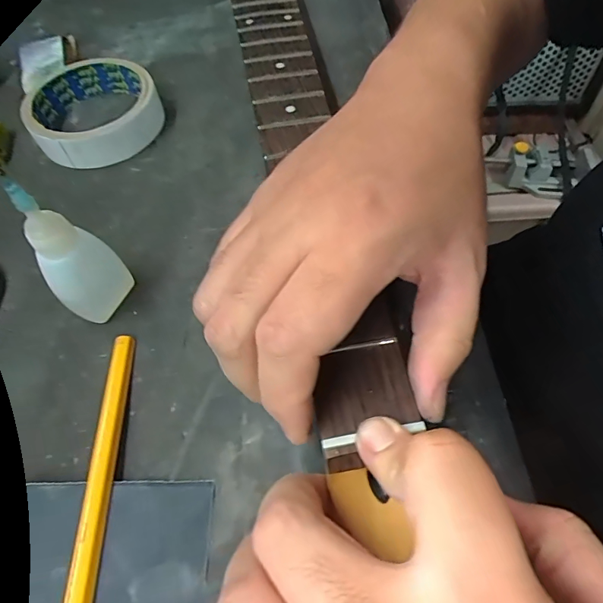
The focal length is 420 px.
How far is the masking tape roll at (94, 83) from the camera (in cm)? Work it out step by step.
Opposite edges: (19, 115), (165, 115)
Physical span ≈ 10.3 cm
Apparent span = 165 - 19 = 146 px
Depth = focal length * physical span / apparent span = 420 * 10.3 / 146 = 29.6 cm
